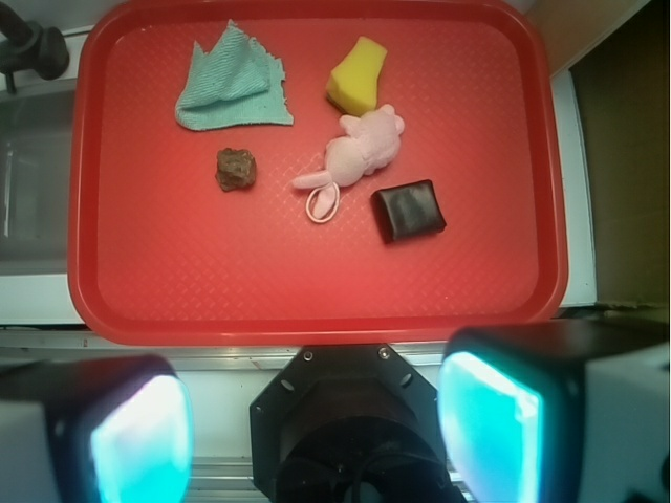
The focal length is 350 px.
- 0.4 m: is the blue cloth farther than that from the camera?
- No
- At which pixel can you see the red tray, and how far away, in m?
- <314, 305>, 0.283 m
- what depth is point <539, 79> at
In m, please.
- Approx. 0.284 m
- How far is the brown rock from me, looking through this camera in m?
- Approx. 0.267 m
